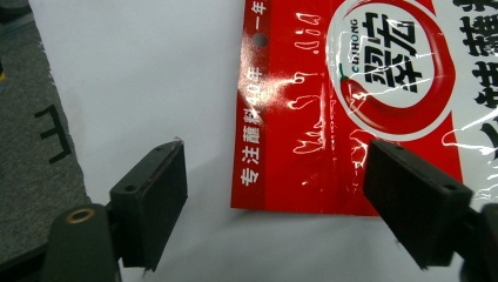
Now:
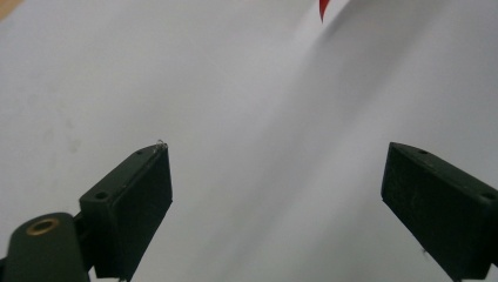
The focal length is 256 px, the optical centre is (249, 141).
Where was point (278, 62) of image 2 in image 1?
out of view
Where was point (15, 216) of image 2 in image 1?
out of view
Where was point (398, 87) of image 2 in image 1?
out of view
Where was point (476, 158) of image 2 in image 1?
out of view
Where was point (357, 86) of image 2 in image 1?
out of view
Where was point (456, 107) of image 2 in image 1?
out of view
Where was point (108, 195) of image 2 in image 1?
on the gripper
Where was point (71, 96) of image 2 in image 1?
out of view
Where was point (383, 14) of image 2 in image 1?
out of view
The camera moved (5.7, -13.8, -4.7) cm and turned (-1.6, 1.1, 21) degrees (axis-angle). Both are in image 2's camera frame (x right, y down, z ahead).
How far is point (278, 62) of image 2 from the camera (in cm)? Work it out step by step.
In image 1: out of view, so can't triangulate
Depth by eye ≈ 21.7 cm
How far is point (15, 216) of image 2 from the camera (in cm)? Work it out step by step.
In image 1: out of view, so can't triangulate
Depth by eye ≈ 20.8 cm
